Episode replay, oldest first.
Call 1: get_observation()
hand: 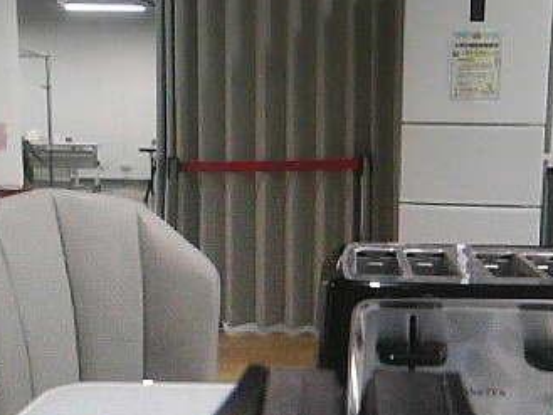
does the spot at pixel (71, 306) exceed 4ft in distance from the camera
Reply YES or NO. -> YES
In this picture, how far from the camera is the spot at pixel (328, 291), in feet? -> 2.1ft or so.
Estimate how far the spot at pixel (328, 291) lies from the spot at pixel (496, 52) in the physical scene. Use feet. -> 9.2ft
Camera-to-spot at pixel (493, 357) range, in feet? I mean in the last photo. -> The spot at pixel (493, 357) sits about 2.0ft away.
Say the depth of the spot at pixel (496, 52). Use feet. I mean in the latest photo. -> Maybe 10.6ft.
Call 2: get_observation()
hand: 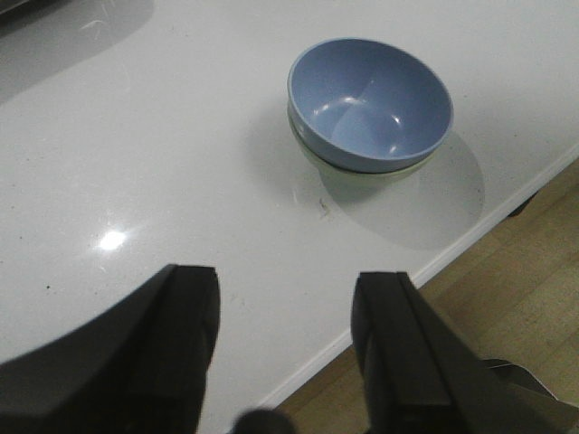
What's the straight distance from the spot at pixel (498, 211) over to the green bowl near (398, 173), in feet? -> Around 0.4ft, point to point.
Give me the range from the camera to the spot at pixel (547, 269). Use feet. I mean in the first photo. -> That's 2.3ft.
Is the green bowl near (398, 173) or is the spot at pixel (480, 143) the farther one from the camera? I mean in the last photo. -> Looks like the spot at pixel (480, 143).
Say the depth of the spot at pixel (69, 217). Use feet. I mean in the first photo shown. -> 5.4ft, roughly.
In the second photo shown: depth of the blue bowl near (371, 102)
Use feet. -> Roughly 1.3ft from the viewpoint.
